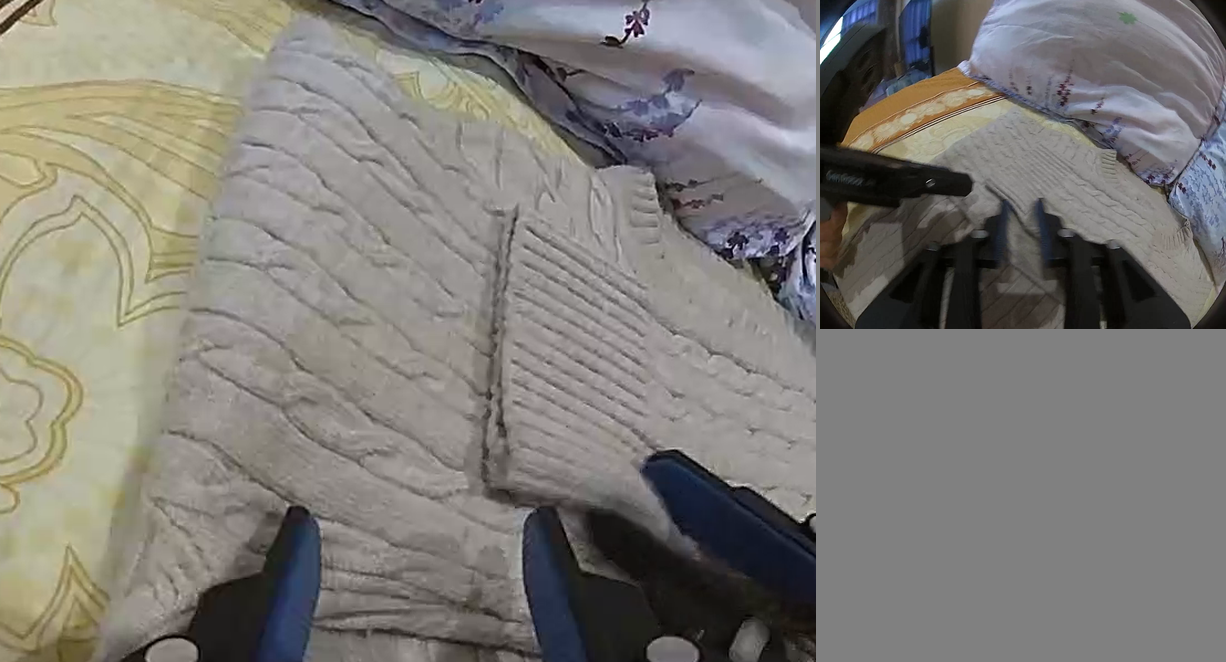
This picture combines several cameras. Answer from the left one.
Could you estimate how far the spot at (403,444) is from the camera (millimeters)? 143 millimeters.
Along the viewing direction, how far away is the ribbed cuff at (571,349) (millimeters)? Looks like 191 millimeters.
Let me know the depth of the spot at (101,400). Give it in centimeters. Roughly 12.0 centimeters.
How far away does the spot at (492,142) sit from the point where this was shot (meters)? Close to 0.219 meters.
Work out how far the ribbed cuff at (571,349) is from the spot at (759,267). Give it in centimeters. About 22.4 centimeters apart.
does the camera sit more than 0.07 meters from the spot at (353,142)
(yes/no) Yes.
